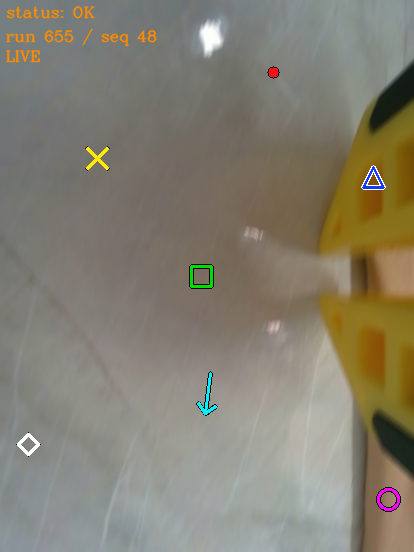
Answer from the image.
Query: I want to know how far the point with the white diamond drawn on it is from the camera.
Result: Approximately 6.1 centimetres
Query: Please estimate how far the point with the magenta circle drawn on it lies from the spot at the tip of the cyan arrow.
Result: Approximately 9.1 centimetres
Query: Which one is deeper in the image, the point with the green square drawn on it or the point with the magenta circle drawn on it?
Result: The point with the magenta circle drawn on it
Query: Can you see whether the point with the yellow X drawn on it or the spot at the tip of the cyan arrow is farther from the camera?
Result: The spot at the tip of the cyan arrow
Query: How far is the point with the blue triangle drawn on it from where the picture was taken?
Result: Approximately 7.0 centimetres
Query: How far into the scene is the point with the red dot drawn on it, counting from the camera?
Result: Approximately 7.1 centimetres
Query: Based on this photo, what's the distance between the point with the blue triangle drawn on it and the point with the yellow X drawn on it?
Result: Approximately 5.5 centimetres
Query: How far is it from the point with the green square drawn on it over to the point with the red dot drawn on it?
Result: Approximately 4.6 centimetres
